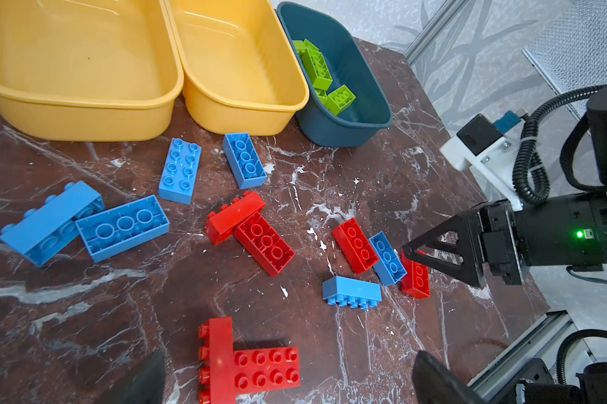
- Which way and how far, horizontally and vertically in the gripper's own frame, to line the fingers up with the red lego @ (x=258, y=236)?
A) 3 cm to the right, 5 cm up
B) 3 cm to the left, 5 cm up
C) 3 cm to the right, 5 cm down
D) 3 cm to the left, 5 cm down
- D
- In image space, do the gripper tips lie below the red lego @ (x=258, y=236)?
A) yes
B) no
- A
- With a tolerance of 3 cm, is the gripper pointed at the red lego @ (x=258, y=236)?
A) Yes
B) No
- B
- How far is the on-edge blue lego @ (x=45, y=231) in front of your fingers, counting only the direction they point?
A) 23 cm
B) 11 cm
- B
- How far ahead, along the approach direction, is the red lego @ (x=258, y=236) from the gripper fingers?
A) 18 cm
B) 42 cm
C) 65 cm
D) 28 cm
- A
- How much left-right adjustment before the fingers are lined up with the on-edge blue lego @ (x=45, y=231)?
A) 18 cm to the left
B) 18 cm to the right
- A
